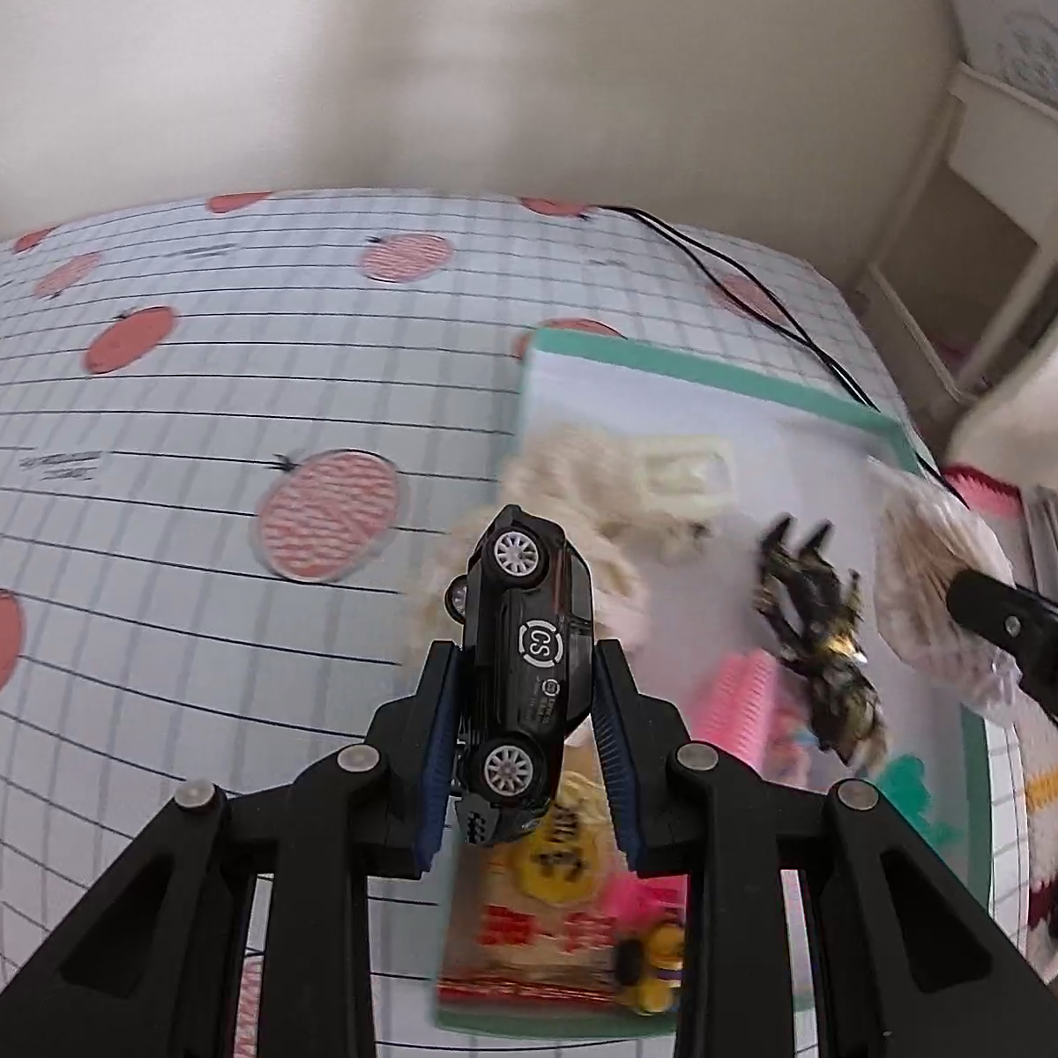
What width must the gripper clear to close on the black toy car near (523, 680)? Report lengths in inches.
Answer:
Around 1.0in across.
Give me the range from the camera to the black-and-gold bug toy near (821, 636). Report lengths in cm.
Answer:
The black-and-gold bug toy near (821, 636) sits about 18.3cm away.
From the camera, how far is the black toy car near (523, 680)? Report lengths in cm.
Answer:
The depth is 10.2cm.
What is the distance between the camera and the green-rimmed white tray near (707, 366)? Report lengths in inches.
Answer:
10.7in.
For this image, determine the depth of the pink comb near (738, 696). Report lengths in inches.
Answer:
Estimated at 6.7in.
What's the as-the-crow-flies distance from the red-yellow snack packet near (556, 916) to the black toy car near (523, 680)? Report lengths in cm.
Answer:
They're about 9.0cm apart.
